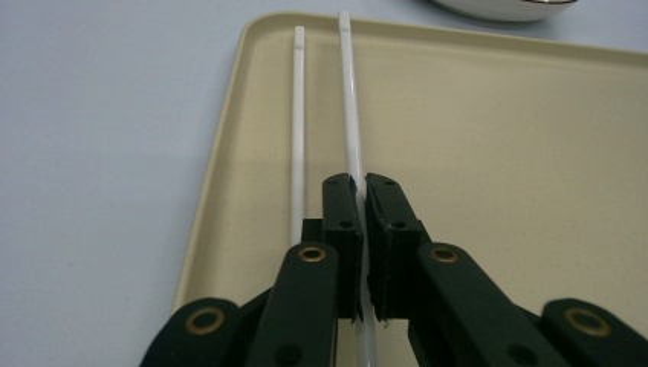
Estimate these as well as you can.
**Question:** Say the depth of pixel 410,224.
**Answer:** 7.7 centimeters.

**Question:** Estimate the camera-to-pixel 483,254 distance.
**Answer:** Depth: 13.7 centimeters.

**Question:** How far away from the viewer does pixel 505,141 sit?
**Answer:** Looks like 18.6 centimeters.

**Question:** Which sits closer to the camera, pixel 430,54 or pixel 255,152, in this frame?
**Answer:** Pixel 255,152, by the look of it.

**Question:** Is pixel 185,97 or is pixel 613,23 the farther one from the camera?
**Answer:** That would be pixel 613,23.

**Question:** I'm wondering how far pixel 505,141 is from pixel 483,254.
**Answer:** 8.1 centimeters

